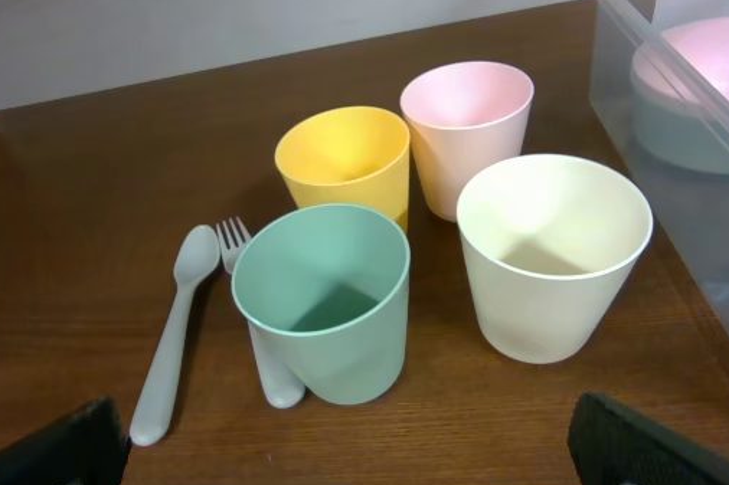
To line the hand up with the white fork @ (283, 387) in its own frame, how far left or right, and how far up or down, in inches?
To center the white fork @ (283, 387) on the tool axis, the gripper moves 1.5 inches left and 4.1 inches down.
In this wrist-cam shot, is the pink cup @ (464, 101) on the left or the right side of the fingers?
Relative to the end effector, the pink cup @ (464, 101) falls on the right.
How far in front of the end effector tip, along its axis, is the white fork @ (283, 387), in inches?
Only counting the approach direction, the white fork @ (283, 387) is forward of the fingertip plane by 4.9 inches.
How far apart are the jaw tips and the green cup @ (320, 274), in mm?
Right now, the green cup @ (320, 274) is 158 millimetres from the gripper tips.
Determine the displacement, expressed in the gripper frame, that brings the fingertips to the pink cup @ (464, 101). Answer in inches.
The hand-frame displacement from the fingertips to the pink cup @ (464, 101) is 2.9 inches right, 1.1 inches up and 9.9 inches forward.
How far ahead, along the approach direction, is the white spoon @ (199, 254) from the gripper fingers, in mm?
The forward offset of the white spoon @ (199, 254) from the gripper's fingertips along the approach axis is 227 millimetres.
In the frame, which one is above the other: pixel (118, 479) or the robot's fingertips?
The robot's fingertips appear above pixel (118, 479) in the frame.
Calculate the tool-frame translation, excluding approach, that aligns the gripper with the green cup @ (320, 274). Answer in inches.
To line the gripper up with the green cup @ (320, 274) in its own frame, it should move 0.7 inches left and 1.9 inches down.
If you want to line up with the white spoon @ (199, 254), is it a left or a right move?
Relative to the end effector, the white spoon @ (199, 254) falls on the left.
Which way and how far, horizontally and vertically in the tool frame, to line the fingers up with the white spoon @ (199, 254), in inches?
Aligning the claw with the white spoon @ (199, 254) in the gripper's own frame takes 4.3 inches left and 2.9 inches down.
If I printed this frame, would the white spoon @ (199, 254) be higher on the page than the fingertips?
Yes.
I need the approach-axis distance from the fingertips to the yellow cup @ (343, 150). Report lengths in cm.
The along-axis distance from the fingertips to the yellow cup @ (343, 150) works out to 22.7 centimetres.
